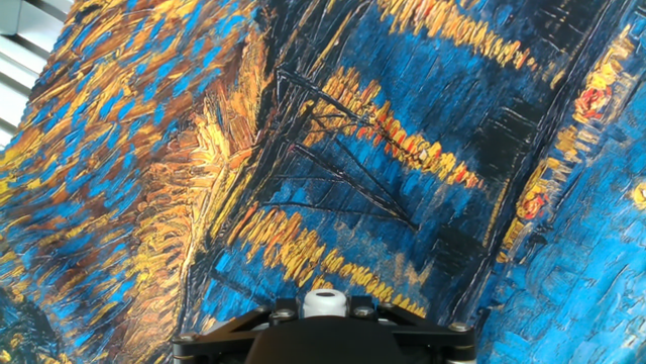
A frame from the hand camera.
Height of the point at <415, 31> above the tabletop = 0 inches
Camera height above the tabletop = 15 inches
